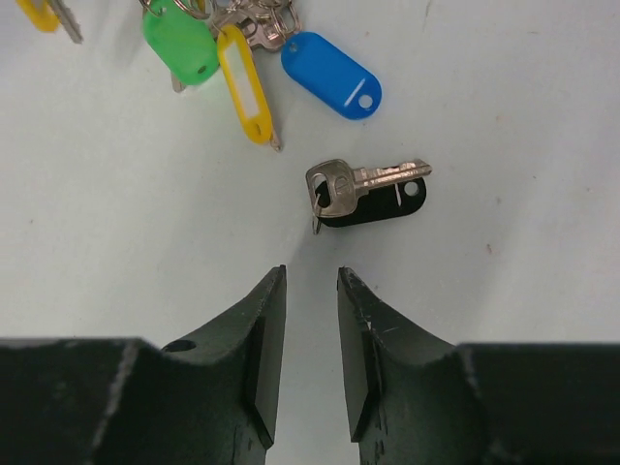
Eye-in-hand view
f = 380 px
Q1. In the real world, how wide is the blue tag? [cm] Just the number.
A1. 2.1

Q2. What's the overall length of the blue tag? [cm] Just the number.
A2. 5.0

